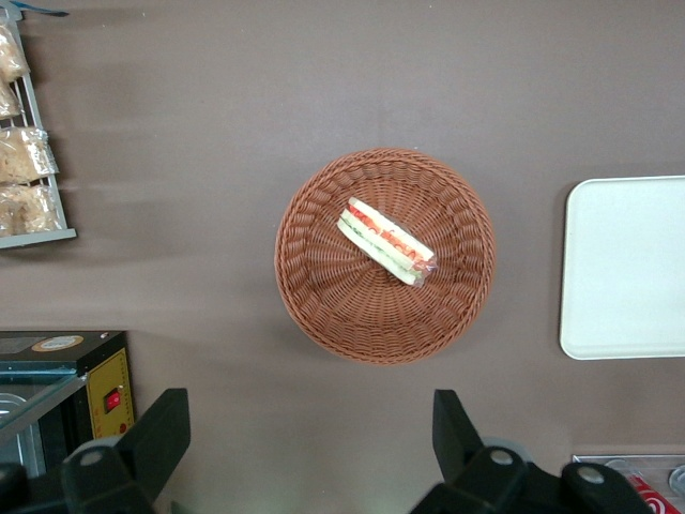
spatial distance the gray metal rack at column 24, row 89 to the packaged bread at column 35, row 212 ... 167 millimetres
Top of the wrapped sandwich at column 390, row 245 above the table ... 133 millimetres
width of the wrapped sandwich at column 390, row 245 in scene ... 48 millimetres
